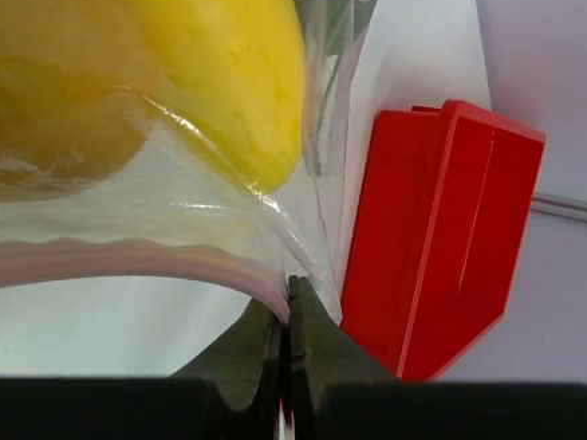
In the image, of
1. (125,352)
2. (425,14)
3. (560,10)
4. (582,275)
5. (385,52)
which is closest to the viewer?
(125,352)

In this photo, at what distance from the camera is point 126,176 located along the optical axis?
154 mm

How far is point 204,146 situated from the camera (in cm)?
15.6

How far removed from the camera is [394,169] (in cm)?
46.3

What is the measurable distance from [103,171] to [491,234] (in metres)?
0.755

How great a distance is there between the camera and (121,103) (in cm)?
14.6

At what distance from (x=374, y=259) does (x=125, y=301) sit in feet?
0.838

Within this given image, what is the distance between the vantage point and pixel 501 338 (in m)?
0.865

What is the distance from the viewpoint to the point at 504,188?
0.796 metres

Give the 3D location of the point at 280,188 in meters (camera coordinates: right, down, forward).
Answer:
(-0.004, -0.010, 0.171)

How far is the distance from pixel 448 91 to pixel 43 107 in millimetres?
548

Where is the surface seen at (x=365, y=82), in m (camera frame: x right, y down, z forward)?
(0.061, -0.118, 0.448)

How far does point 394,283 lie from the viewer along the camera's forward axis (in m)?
0.466

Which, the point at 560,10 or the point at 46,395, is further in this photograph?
the point at 560,10

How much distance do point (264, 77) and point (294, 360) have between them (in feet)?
0.302

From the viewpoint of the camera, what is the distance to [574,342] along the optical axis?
32.27 inches

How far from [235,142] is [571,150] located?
777mm

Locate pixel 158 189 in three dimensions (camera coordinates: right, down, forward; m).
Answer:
(-0.041, -0.009, 0.158)

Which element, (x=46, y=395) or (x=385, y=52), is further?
(x=385, y=52)

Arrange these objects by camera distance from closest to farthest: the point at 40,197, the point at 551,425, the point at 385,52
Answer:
1. the point at 551,425
2. the point at 40,197
3. the point at 385,52

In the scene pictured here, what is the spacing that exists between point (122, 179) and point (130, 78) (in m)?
0.029

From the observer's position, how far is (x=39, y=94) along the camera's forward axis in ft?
0.454

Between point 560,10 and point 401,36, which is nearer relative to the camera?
point 401,36
